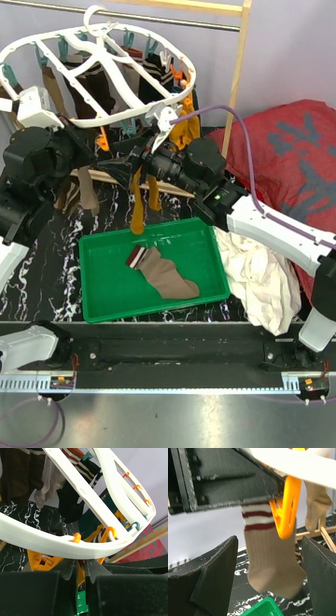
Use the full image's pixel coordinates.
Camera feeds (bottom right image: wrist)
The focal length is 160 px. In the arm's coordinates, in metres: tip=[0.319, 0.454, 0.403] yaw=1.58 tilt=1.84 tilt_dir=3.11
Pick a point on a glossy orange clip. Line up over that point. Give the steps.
Glossy orange clip: pixel (284, 507)
Where the gripper would land: (268, 539)
Gap right in the image ≈ 0.018 m
Gap up in the image ≈ 0.001 m
Image right, in the arm's axes = (cos(yaw), sin(yaw)) = (cos(1.58), sin(1.58)) = (-0.009, 1.000)
Image up, in the arm's axes = (-sin(yaw), cos(yaw)) = (-1.000, -0.009)
Move = gap right × image right + gap up × image up = 0.018 × (-0.009, 1.000) + 0.001 × (-1.000, -0.009) = (-0.001, 0.018) m
New position = tip + move = (0.319, 0.454) + (-0.001, 0.018) = (0.318, 0.472) m
Length of the move = √((-0.001)² + 0.018²) = 0.018 m
Already lined up (within 0.02 m)? 0.018 < 0.02, so yes
